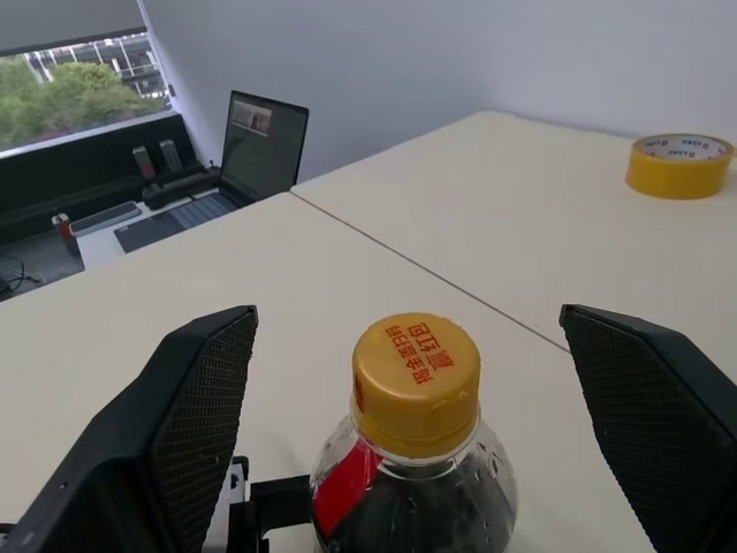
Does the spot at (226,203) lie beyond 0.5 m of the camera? Yes
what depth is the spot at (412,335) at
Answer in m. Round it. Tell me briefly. Estimated at 0.10 m.
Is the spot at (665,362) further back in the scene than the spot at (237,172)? No
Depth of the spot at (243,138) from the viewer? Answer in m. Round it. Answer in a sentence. It's 1.01 m away.
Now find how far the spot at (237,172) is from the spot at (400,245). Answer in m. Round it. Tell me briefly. Just about 0.68 m.
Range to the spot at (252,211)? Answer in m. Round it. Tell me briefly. Somewhere near 0.60 m.
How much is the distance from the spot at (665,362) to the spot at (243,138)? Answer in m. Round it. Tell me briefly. Just about 1.05 m.
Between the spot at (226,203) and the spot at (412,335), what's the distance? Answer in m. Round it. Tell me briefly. ~0.89 m
